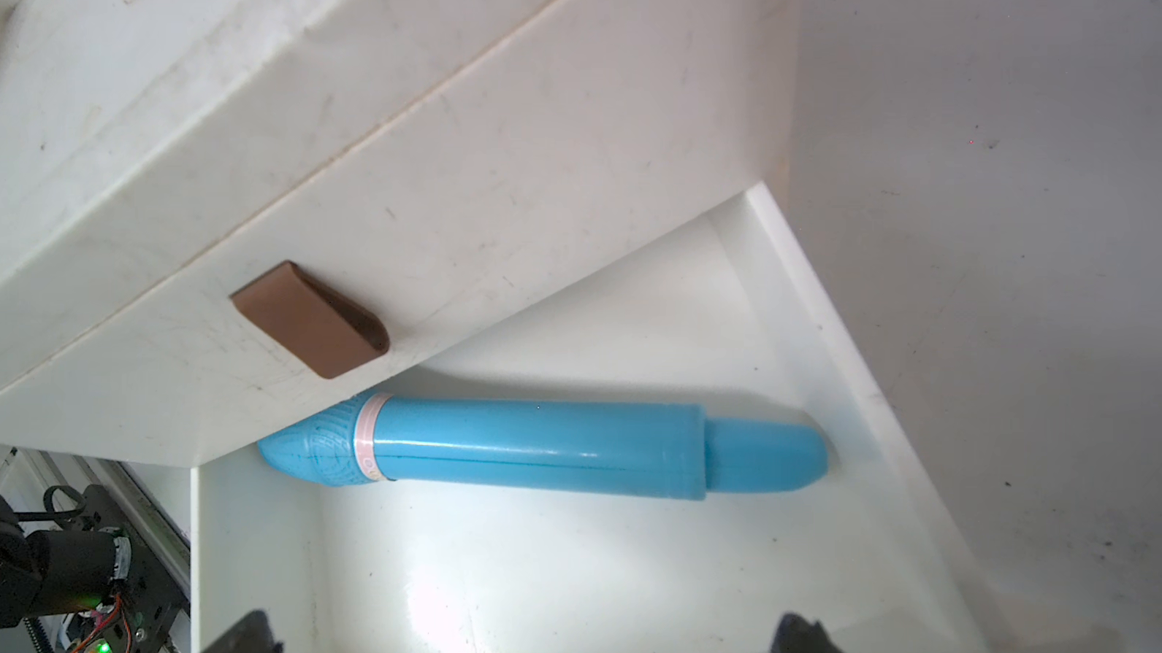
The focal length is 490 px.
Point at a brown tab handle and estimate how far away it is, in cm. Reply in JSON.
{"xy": [308, 317], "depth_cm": 12.7}
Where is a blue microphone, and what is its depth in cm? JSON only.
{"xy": [538, 451], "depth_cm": 18.5}
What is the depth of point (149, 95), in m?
0.09
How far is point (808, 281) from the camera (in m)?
0.13
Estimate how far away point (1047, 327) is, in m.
0.22
